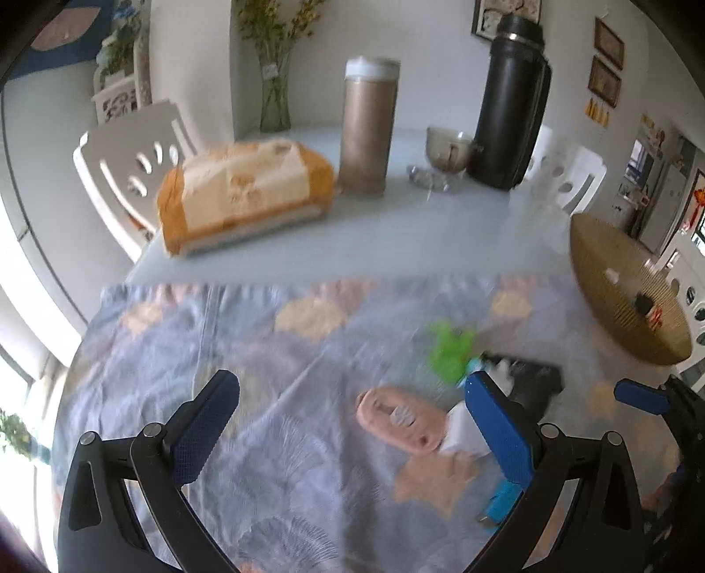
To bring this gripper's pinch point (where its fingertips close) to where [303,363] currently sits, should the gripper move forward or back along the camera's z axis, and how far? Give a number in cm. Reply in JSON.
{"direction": "forward", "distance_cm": 4.9}

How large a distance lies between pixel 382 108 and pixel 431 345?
28.3 cm

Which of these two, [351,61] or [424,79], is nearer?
[351,61]

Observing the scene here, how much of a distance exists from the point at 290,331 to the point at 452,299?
14.5 centimetres

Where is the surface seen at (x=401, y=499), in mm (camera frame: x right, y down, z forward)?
(30, 119, 122)

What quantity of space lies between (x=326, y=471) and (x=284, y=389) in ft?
0.197

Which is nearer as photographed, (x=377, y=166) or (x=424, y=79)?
(x=377, y=166)

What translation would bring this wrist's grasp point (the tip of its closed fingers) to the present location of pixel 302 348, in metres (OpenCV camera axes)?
(-0.033, 0.004, 0.058)

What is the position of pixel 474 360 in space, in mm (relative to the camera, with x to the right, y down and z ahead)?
(88, 46, 171)

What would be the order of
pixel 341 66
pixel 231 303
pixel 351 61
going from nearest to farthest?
pixel 231 303 → pixel 351 61 → pixel 341 66

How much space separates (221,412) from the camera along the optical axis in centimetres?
8.9

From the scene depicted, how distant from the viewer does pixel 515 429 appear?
6.5cm

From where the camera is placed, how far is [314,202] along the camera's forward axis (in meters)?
0.288

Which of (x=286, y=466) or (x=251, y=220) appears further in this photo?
(x=251, y=220)

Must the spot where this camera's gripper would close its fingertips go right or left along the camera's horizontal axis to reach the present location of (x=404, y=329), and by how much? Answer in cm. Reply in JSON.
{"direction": "right", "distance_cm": 4.4}

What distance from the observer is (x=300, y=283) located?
0.774 feet

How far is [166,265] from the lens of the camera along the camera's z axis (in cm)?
24.1

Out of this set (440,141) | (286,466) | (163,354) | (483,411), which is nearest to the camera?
(483,411)

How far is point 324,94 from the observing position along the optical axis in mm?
663

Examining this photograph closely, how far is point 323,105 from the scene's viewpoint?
0.688 meters

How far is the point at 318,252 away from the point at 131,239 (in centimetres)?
32.8

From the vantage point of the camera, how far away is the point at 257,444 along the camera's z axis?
138 mm

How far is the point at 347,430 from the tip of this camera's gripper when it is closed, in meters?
0.053

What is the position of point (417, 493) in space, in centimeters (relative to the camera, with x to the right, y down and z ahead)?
(4.0, 11.7, 12.5)

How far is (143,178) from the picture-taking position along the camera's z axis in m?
0.372

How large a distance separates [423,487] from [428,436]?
0.109 ft

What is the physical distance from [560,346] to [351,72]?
1.252 ft
